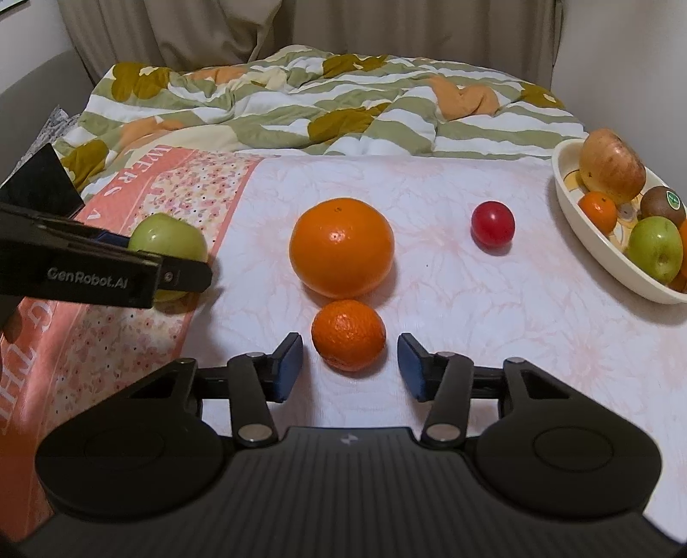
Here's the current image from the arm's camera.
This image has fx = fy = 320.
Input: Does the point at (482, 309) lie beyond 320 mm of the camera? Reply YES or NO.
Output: NO
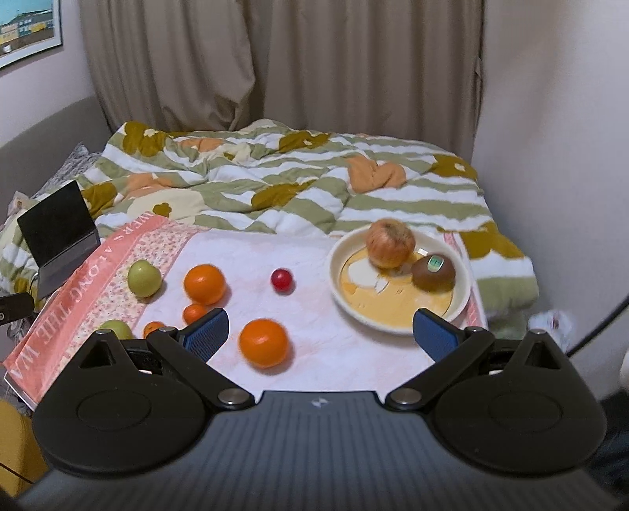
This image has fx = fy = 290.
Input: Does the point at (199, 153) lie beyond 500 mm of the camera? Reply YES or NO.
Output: YES
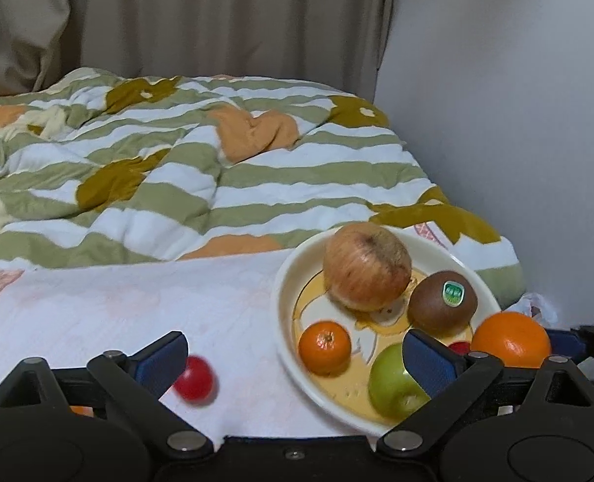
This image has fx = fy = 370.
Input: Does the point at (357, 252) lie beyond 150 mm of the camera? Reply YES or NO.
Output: YES
